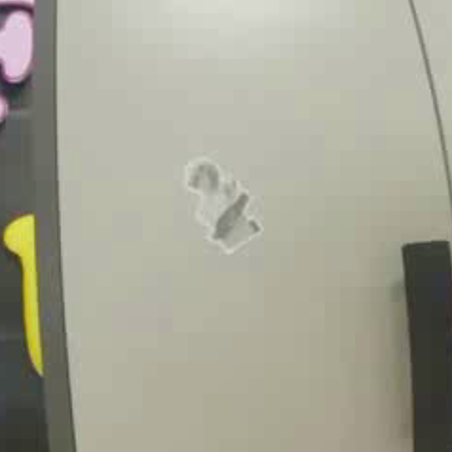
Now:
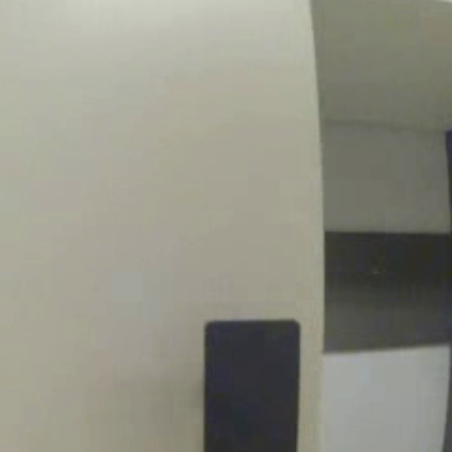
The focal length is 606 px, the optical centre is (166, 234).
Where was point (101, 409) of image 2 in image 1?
[341, 311]
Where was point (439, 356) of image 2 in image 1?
out of view
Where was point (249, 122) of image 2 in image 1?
[402, 140]
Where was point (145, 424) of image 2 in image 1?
[365, 319]
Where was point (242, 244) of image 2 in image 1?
[407, 210]
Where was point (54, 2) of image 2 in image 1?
[281, 74]
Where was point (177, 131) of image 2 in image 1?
[364, 148]
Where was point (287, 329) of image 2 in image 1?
[444, 249]
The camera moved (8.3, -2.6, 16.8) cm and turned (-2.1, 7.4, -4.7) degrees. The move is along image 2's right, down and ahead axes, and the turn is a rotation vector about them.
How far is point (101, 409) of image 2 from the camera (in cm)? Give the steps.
Same point in image 1: (341, 311)
Lens distortion: too large to triangulate
Estimated depth: about 22.1 cm
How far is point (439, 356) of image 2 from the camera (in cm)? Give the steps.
Same point in image 1: out of view, so can't triangulate
Estimated depth: about 52.1 cm
